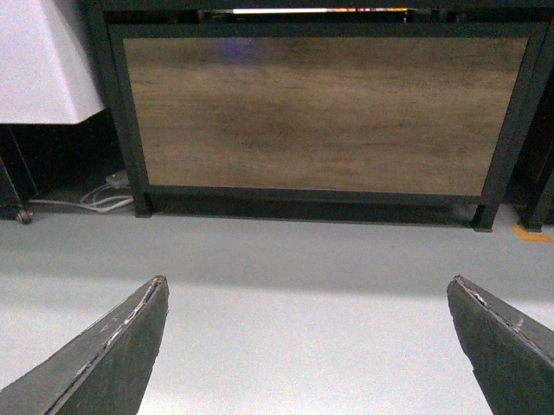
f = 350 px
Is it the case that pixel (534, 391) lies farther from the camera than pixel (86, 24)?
no
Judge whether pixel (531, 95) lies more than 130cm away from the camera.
no
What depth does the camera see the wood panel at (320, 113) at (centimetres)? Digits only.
88.9
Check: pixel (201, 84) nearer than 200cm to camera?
yes
